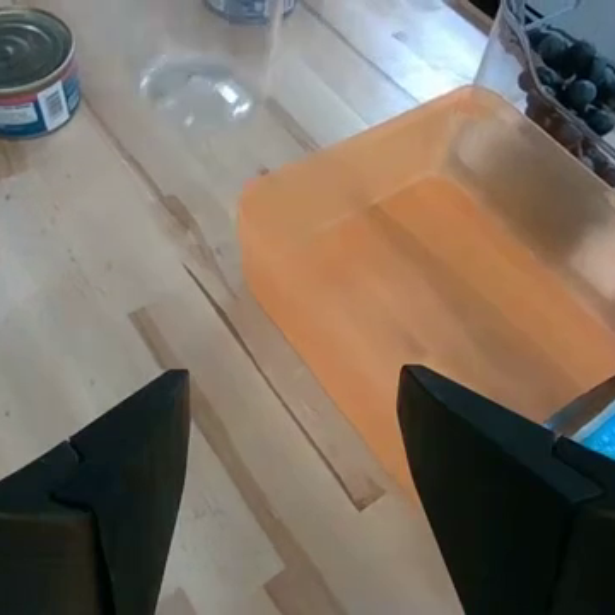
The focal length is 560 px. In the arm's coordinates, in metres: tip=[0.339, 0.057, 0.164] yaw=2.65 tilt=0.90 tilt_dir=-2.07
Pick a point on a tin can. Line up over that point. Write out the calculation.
Tin can: pixel (7, 65)
Spot straight below the gripper: (271, 533)
Gap right in the image ≈ -0.164 m
Gap up in the image ≈ 0.262 m
Image right, in the arm's axes = (cos(yaw), sin(yaw)) = (cos(2.65), sin(2.65)) = (-0.882, 0.472)
Image up, in the arm's axes = (-sin(yaw), cos(yaw)) = (-0.472, -0.882)
Move = gap right * image right + gap up * image up = -0.164 * (-0.882, 0.472) + 0.262 * (-0.472, -0.882) = (0.021, -0.308) m
New position = tip + move = (0.339, 0.057) + (0.021, -0.308) = (0.360, -0.251) m
Length of the move = sqrt(0.021^2 + (-0.308)^2) = 0.309 m
Lined up already (within 0.02 m)? 0.309 >= 0.02, so no
